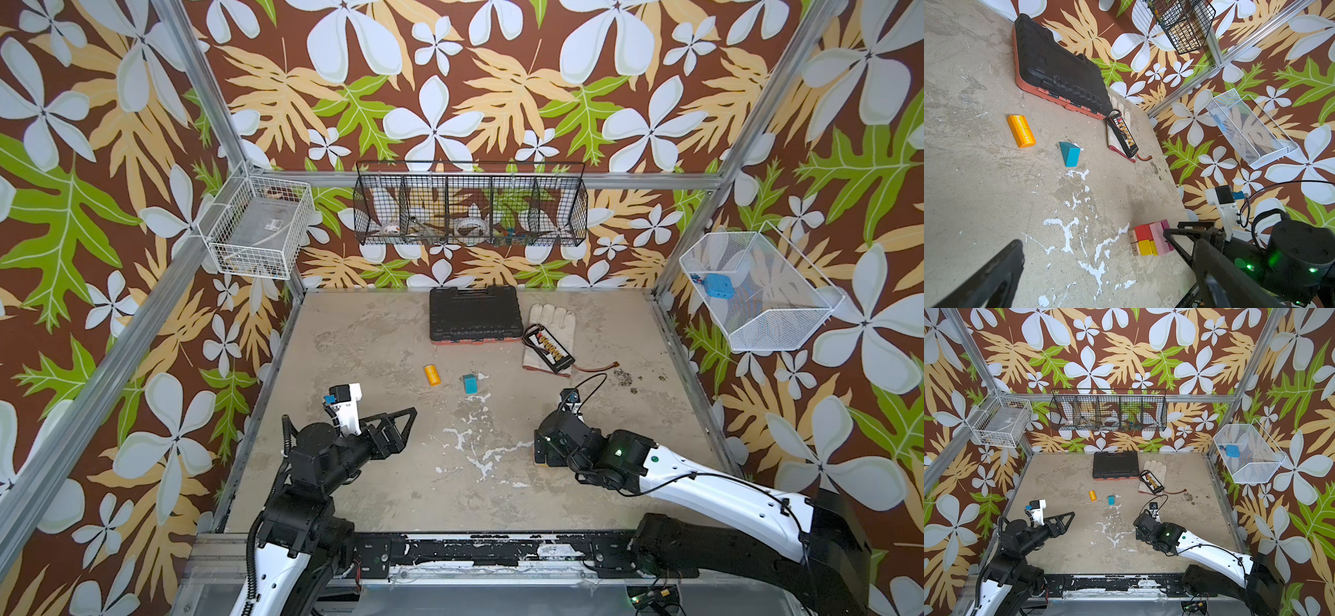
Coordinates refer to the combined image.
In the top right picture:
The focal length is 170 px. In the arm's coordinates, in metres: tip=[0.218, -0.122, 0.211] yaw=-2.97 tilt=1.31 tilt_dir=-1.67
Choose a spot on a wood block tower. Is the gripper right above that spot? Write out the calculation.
Wood block tower: at (1150, 239)
Going straight down, the gripper lands at: (984, 288)
Gap right in the image ≈ 0.282 m
Gap up in the image ≈ 0.096 m
Image right, in the arm's axes = (cos(yaw), sin(yaw)) = (cos(-2.97), sin(-2.97)) = (-0.985, -0.171)
Image up, in the arm's axes = (-sin(yaw), cos(yaw)) = (0.171, -0.985)
Move = gap right * image right + gap up * image up = 0.282 * (-0.985, -0.171) + 0.096 * (0.171, -0.985) = (-0.261, -0.143) m
Target = tip + move = (0.218, -0.122) + (-0.261, -0.143) = (-0.043, -0.265) m
Distance to move = sqrt((-0.261)^2 + (-0.143)^2) = 0.298 m
Lined up (within 0.02 m)? 0.298 >= 0.02, so no
